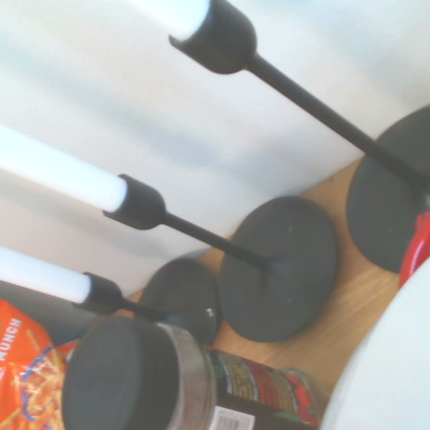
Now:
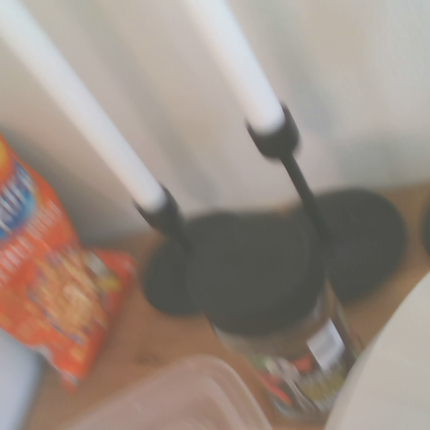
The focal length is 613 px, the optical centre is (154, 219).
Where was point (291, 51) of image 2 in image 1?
[133, 109]
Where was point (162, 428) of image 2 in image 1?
out of view
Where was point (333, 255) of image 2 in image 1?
[277, 279]
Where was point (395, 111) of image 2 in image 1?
[267, 119]
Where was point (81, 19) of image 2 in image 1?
out of view
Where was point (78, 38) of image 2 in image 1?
out of view
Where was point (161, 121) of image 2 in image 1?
[66, 210]
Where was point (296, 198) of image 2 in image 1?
[234, 225]
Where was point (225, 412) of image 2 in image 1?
out of view
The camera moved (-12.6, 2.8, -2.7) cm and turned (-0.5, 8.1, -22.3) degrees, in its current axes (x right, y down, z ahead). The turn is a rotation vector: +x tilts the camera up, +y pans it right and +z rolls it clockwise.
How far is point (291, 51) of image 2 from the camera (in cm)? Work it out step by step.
Same point in image 1: (133, 109)
Lens distortion: small
Without the rotation = (133, 109) rotated by (0.5, -8.1, 22.3) degrees = (93, 86)
Shift in x = 93 - 291 = -198 px
Pixels from centre = 93 - 154 = -61 px
Depth = (focal length × move right - pixels from centre × move ahead) / shift = (613 × (-12.6) - (-61) × (-2.7)) / (-198) = (-7723.8 - 164.7) / (-198) = -7888.5 / (-198) = 39.8 cm
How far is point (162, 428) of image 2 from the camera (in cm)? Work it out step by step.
Same point in image 1: out of view, so can't triangulate
Depth ≈ 43.8 cm
